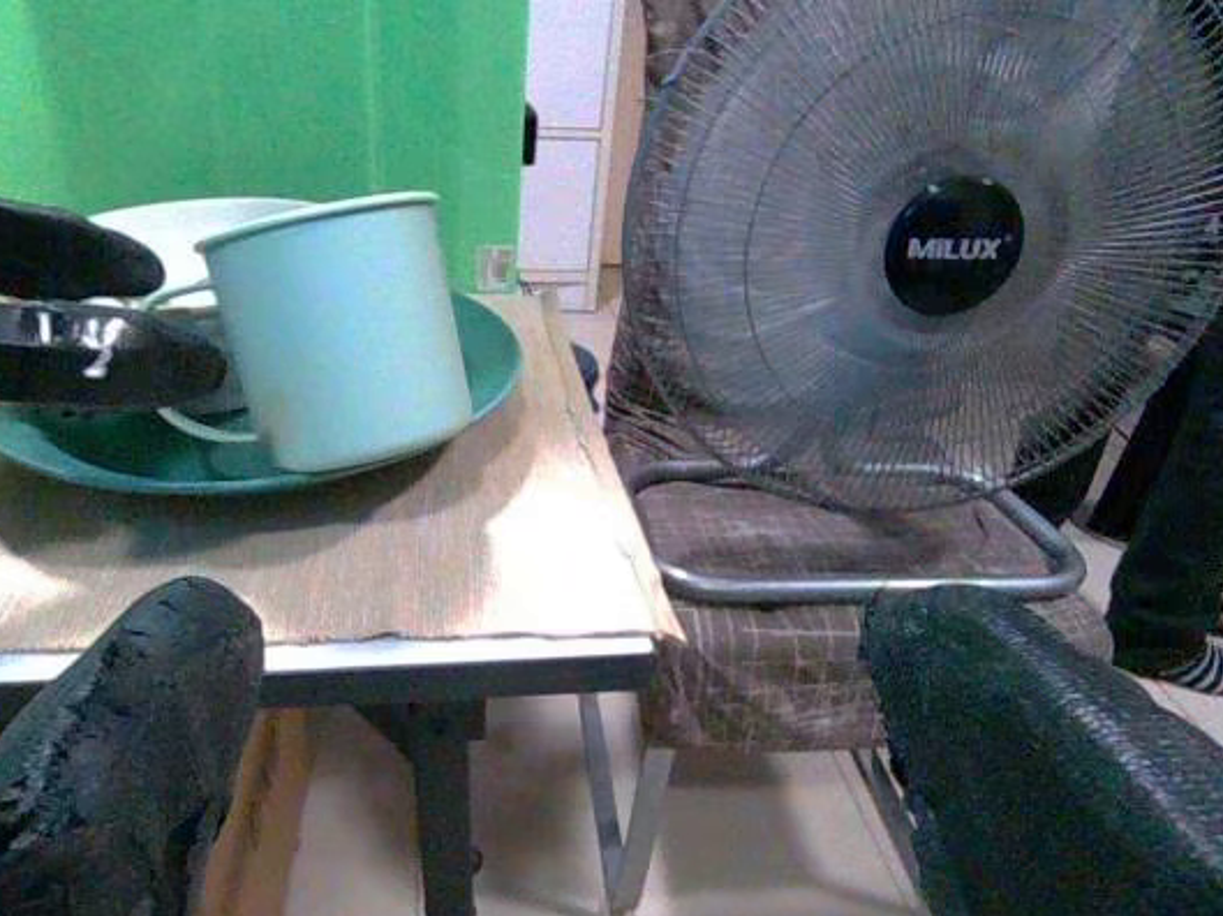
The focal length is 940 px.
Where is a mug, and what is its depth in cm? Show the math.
Position in the image: (329, 290)
Endpoints: (284, 214), (328, 467)
Size in pixels = √((328 - 284)² + (467 - 214)²) = 257 px
Real size ≈ 7.6 cm
Distance from the camera = focal length × real size / size in pixels = 940 × 7.6 / 257 = 27.8 cm
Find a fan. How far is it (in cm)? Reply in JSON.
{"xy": [935, 230], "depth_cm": 63.2}
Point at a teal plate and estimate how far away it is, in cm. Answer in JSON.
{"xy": [128, 452], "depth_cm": 37.0}
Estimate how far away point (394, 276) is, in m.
0.290
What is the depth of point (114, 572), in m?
0.314
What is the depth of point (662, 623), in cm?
30.6
